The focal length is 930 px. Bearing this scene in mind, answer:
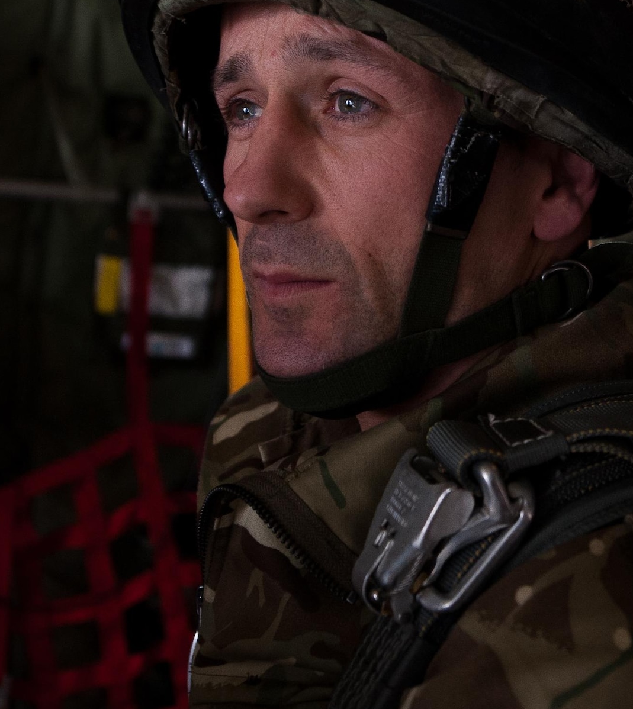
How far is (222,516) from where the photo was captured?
1171mm

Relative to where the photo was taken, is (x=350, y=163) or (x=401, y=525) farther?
(x=350, y=163)

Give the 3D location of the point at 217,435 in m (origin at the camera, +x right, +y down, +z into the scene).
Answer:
(-0.16, 0.13, 1.51)

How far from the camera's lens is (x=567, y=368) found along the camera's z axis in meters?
1.02

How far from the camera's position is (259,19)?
1.20 meters

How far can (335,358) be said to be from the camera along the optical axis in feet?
3.80

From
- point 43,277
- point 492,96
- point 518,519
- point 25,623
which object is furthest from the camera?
point 43,277

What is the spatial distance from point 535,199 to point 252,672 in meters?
0.68

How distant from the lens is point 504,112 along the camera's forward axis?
3.60 ft

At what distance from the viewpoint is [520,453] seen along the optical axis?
797 millimetres

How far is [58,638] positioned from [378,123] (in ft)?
8.18

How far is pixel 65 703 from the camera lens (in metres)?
3.04

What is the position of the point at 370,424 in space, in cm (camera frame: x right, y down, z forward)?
(8, 10, 132)

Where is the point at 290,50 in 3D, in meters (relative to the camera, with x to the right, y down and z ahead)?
(-0.03, -0.37, 1.15)

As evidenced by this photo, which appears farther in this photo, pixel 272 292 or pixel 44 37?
pixel 44 37

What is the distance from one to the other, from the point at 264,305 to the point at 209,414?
212 cm

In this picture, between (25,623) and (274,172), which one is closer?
(274,172)

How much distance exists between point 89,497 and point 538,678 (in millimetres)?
2257

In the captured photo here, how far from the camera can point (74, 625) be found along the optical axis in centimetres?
314

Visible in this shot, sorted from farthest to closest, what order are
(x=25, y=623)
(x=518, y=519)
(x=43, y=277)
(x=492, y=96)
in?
(x=43, y=277) > (x=25, y=623) > (x=492, y=96) > (x=518, y=519)

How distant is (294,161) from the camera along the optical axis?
1146 mm

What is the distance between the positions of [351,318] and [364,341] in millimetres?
33

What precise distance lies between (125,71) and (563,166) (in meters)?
2.21
